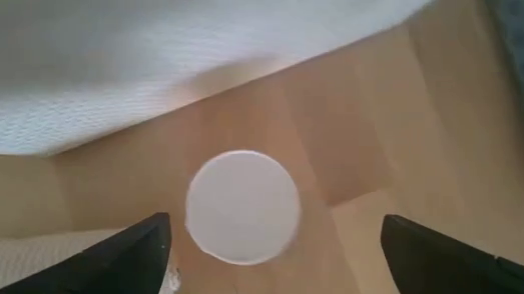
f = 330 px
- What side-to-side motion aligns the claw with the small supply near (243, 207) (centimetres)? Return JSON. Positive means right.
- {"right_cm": -1.2}
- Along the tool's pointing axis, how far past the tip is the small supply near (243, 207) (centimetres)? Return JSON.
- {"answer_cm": 2.5}
